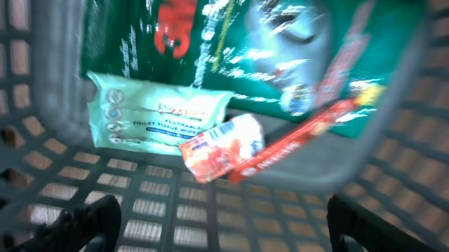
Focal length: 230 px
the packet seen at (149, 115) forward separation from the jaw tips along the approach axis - 11.5 cm
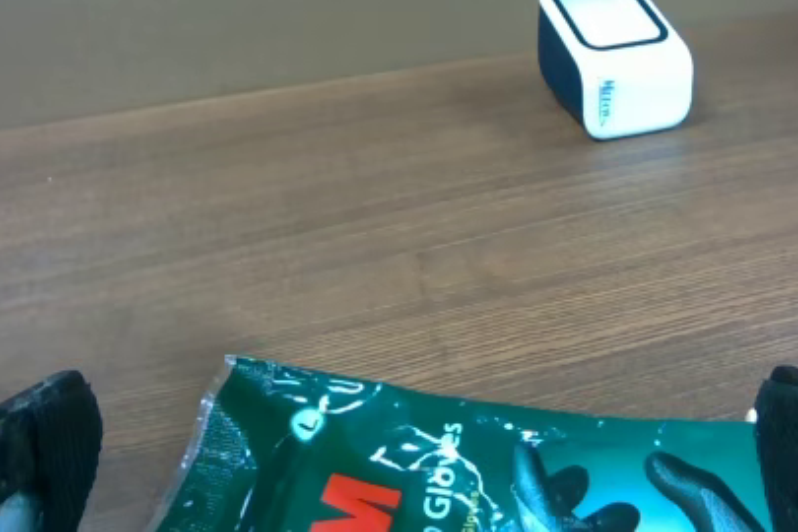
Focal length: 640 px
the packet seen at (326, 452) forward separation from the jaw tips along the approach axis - 11.0 cm
